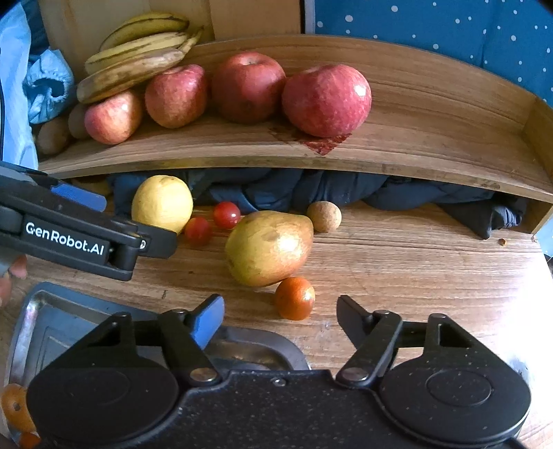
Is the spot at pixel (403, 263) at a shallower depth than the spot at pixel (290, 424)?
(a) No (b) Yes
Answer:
a
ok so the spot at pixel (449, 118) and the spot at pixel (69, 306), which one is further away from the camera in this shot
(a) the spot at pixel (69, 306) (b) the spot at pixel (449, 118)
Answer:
b
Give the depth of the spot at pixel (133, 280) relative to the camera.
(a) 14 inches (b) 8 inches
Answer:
b
